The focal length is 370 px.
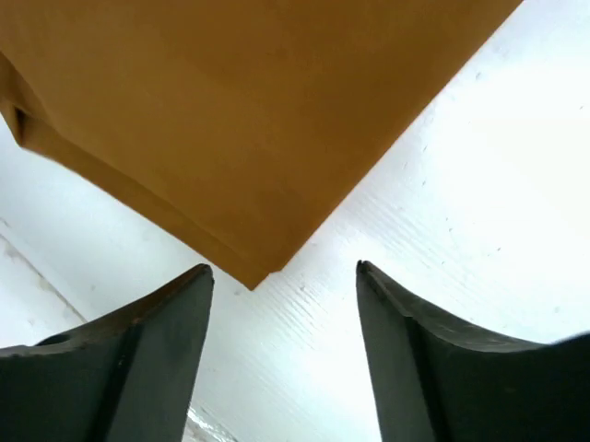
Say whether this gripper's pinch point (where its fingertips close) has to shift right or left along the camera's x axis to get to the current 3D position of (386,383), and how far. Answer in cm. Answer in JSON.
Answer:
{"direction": "right", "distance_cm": 3.1}

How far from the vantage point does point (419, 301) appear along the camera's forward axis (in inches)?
3.89

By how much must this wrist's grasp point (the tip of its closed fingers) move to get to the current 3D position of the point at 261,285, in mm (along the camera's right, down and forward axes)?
(-21, 26, 117)

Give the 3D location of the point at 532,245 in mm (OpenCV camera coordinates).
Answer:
(144, 13, 221)

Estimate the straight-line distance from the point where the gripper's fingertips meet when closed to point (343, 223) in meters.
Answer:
0.106

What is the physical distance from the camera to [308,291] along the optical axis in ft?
0.846

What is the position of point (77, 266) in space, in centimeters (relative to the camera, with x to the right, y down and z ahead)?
(-18.3, 3.6, 30.3)

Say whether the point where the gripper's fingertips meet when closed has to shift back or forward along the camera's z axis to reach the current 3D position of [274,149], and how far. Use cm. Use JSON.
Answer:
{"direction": "forward", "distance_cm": 8.4}

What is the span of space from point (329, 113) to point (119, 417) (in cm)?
19.2

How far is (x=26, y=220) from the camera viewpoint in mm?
310

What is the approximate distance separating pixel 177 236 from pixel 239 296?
6.3 cm

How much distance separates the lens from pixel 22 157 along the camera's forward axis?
0.997 feet

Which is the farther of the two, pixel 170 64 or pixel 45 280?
pixel 45 280

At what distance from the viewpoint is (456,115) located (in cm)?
22.3

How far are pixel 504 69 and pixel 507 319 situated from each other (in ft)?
0.504

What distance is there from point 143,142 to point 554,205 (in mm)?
267

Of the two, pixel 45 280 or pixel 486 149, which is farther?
pixel 45 280

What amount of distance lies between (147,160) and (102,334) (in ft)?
0.648

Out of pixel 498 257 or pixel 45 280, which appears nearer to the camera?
pixel 498 257

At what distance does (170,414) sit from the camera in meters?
0.100

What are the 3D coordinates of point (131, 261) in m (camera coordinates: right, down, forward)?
(-0.132, 0.030, 0.290)

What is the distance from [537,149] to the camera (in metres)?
0.214

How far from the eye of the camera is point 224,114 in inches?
9.34

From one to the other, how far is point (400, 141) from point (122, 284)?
24.0 centimetres

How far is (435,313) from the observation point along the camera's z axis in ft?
0.296
